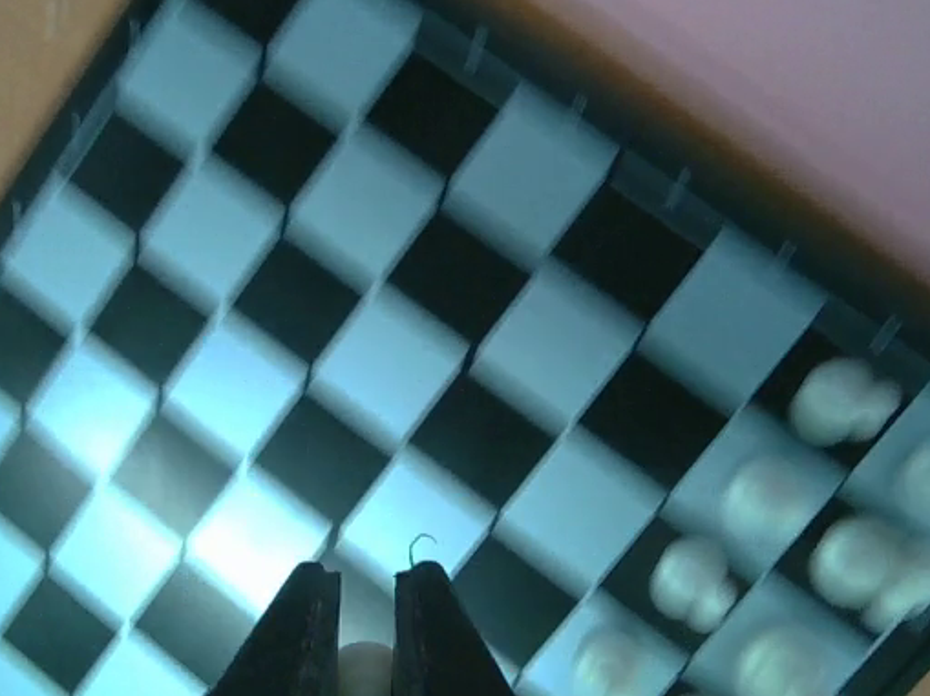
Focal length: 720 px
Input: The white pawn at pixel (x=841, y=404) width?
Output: 2.3 cm.
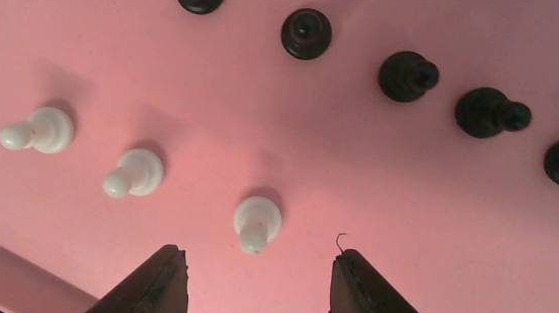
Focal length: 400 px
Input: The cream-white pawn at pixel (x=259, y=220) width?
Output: 1.5 cm.
